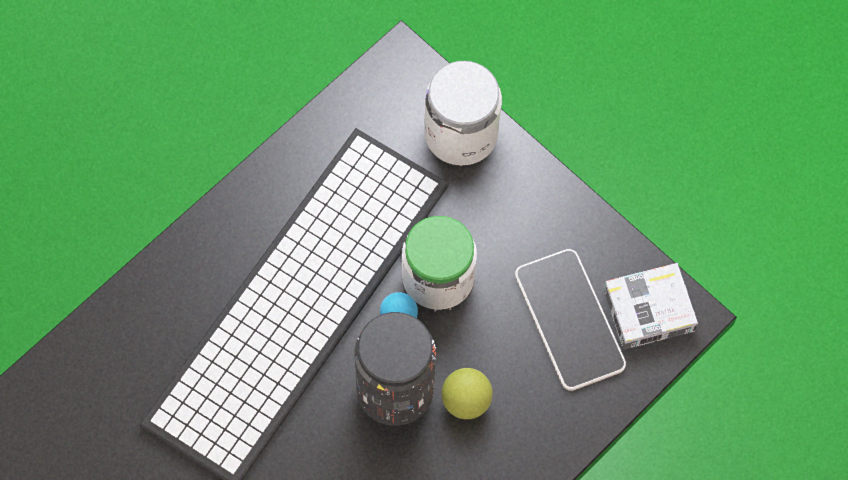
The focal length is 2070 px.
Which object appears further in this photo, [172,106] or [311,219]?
[172,106]

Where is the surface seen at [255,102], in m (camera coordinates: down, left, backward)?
(-0.221, 0.270, -3.324)

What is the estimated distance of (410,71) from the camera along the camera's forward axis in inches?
97.61

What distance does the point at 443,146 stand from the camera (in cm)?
239.3

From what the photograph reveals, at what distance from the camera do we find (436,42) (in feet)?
11.05

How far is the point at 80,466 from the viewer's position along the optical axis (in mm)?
2290

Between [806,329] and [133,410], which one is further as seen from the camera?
[806,329]

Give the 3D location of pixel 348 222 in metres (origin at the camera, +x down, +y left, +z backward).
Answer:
(-0.020, 0.087, -2.386)

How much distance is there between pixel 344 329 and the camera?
2.34m

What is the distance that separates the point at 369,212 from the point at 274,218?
111 mm

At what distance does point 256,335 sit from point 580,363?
1.201 ft

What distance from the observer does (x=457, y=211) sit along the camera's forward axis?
241.1 cm

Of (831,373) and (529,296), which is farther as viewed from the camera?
(831,373)

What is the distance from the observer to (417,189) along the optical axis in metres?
2.40

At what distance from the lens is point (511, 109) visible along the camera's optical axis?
332.4 cm

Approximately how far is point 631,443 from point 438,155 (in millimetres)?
854

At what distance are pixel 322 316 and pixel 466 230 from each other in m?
0.20
